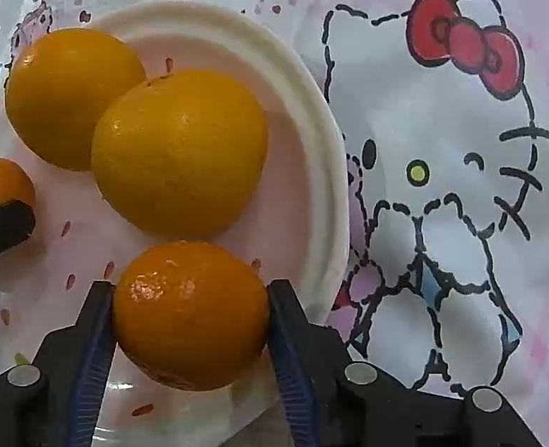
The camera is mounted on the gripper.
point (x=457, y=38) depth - 12.7 centimeters
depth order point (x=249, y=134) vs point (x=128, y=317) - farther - point (x=249, y=134)
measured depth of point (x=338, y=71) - 14.7 centimeters
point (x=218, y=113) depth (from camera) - 12.9 centimeters
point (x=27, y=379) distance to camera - 7.0 centimeters
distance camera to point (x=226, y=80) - 13.7 centimeters
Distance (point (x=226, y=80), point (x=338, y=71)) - 4.1 centimeters
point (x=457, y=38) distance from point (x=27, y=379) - 15.2 centimeters
